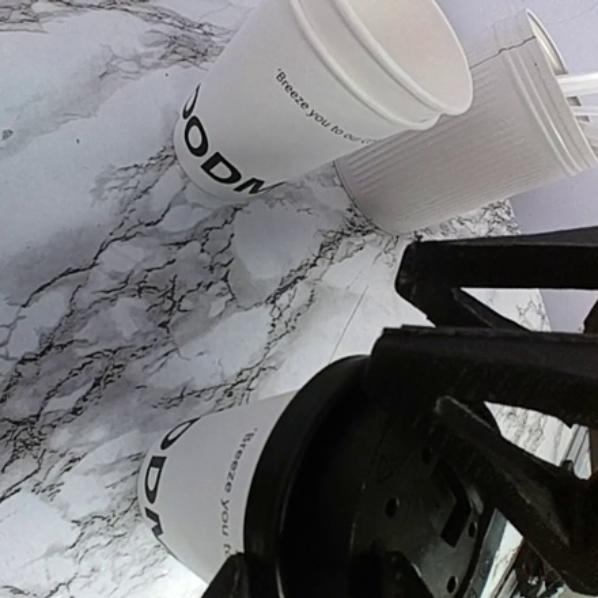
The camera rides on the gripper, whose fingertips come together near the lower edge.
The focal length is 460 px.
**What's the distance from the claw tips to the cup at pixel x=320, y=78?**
145 mm, roughly.

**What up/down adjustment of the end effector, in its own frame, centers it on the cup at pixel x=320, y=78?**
Move 108 mm up.

